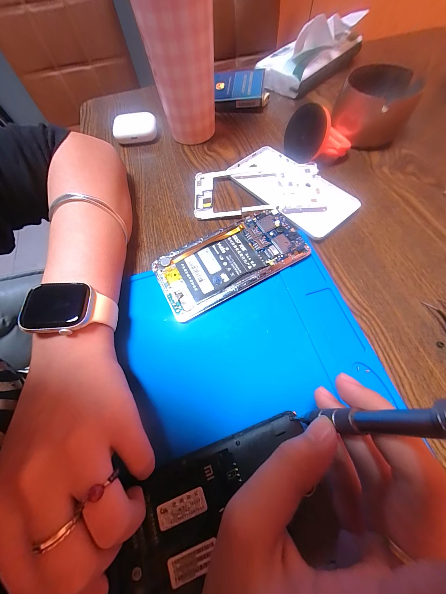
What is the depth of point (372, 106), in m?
0.23
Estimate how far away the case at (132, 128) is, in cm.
29.4
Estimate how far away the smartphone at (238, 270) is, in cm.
20.3
